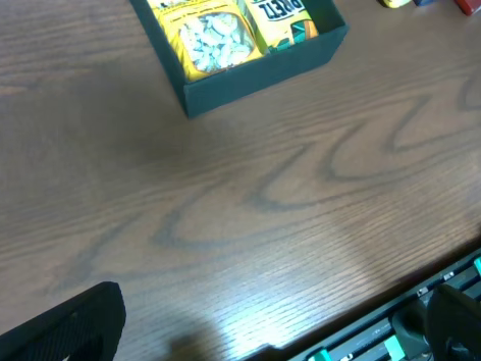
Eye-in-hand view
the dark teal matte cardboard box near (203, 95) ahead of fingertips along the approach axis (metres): 0.293
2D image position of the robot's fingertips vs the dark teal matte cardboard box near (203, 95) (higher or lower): lower
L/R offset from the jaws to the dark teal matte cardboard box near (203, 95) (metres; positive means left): +0.074
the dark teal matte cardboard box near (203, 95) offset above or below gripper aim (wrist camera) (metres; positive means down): -0.001
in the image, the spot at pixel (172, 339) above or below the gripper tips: below
